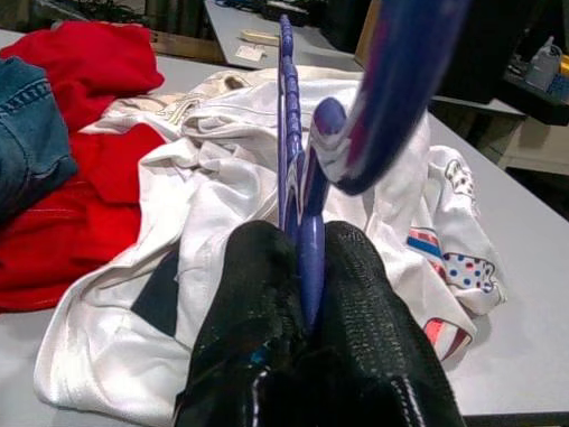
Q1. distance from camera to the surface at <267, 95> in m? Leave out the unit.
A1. 0.358

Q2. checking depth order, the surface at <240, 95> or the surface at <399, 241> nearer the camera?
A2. surface at <399, 241>

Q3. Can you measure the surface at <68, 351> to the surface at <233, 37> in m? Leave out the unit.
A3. 0.985

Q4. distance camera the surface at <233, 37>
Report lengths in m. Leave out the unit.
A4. 1.077

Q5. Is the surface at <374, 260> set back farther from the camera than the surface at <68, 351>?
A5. No

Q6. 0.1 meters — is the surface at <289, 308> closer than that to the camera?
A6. Yes

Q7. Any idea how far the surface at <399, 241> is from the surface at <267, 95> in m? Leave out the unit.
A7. 0.153

